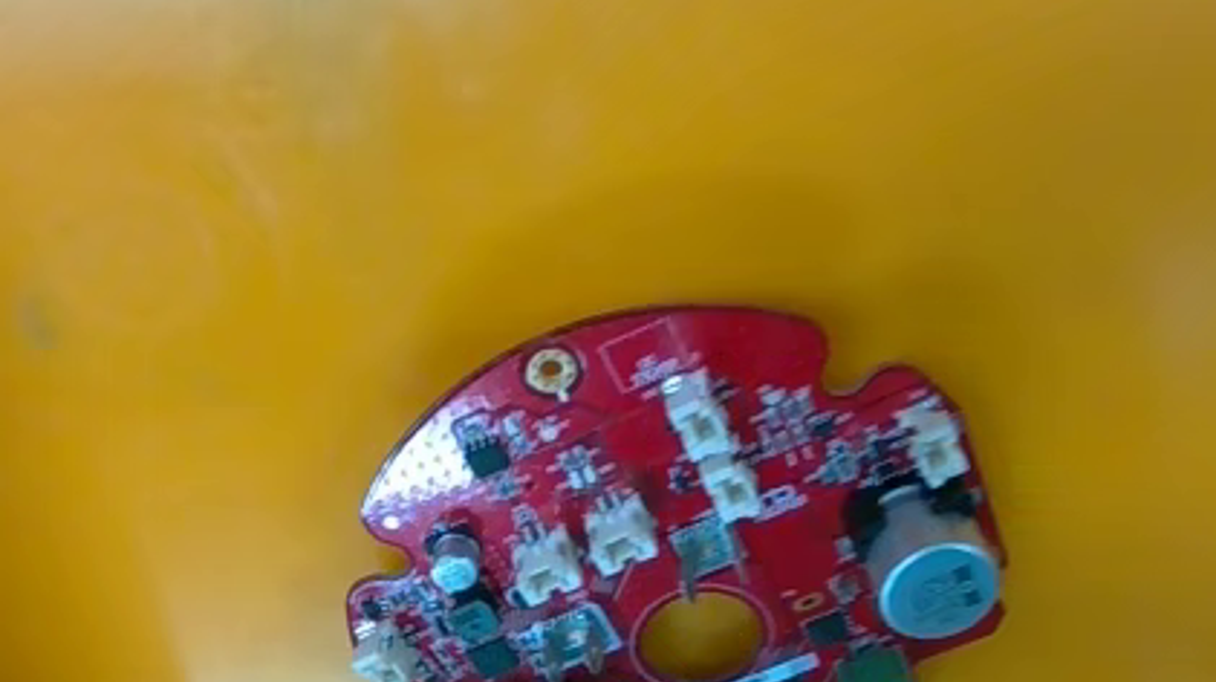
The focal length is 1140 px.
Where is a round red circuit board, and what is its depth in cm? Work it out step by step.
Position in the image: (677, 593)
Edges: (349, 617), (988, 515)
Size in pixels = √((988 − 349)² + (617 − 515)²) = 647 px
Actual size ≈ 9.3 cm
Distance from the camera = focal length × actual size / size in pixels = 1140 × 9.3 / 647 = 16.4 cm
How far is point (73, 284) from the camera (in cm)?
15.3
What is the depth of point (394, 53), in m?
0.14
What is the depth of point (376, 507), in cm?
15.6
